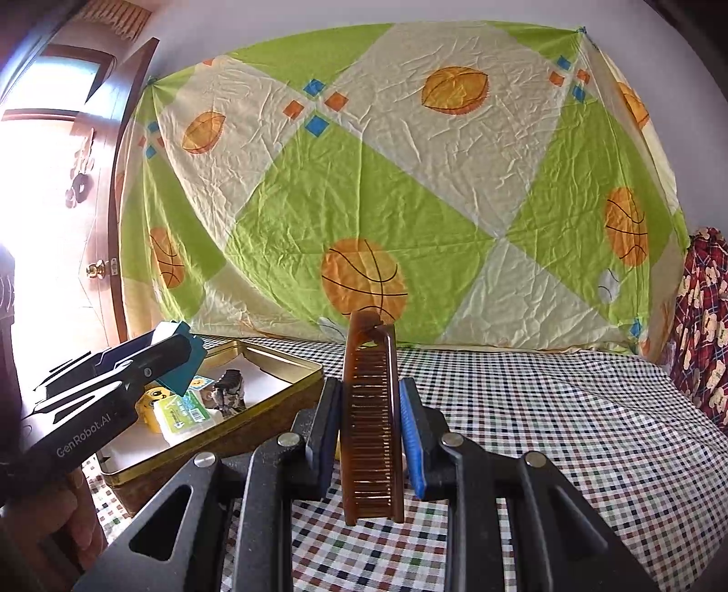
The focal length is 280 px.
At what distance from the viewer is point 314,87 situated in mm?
422

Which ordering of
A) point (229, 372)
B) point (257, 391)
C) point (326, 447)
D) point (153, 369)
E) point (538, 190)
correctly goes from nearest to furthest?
point (326, 447)
point (153, 369)
point (229, 372)
point (257, 391)
point (538, 190)

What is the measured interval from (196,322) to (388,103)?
63.9 cm

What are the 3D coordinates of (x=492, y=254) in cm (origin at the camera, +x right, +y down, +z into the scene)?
(21.3, -10.1, 43.7)

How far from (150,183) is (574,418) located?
1016 millimetres

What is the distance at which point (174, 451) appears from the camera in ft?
0.541

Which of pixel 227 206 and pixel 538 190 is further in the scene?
pixel 227 206

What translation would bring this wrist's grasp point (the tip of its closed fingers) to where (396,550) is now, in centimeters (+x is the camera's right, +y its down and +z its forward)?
(1.9, 12.6, 1.1)

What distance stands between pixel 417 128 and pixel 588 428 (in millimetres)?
528

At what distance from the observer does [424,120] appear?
1.338ft

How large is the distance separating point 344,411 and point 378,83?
56.5cm

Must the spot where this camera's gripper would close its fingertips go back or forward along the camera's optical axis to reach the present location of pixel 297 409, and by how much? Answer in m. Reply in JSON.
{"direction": "forward", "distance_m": 0.166}

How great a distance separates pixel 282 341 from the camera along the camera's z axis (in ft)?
1.886

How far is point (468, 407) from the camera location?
12.58 inches

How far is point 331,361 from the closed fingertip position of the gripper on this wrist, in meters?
0.363

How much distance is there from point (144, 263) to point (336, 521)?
80.9 cm

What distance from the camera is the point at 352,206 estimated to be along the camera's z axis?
0.465 m

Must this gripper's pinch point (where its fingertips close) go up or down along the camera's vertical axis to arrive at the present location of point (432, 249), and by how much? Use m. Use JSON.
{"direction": "up", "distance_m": 0.145}

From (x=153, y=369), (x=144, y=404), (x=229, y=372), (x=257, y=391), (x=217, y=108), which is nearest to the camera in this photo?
(x=153, y=369)

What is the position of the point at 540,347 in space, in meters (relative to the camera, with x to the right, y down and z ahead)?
(0.327, 0.064, 0.452)

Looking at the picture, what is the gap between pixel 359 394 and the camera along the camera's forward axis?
0.371ft

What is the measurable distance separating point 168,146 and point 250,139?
28.6 centimetres

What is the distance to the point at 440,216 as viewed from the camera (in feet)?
1.449

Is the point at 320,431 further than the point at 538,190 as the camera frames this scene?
No

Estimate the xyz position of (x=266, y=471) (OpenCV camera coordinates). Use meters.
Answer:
(-0.027, 0.042, 0.063)

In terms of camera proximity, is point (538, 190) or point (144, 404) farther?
point (538, 190)

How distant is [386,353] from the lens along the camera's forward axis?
12.6 centimetres
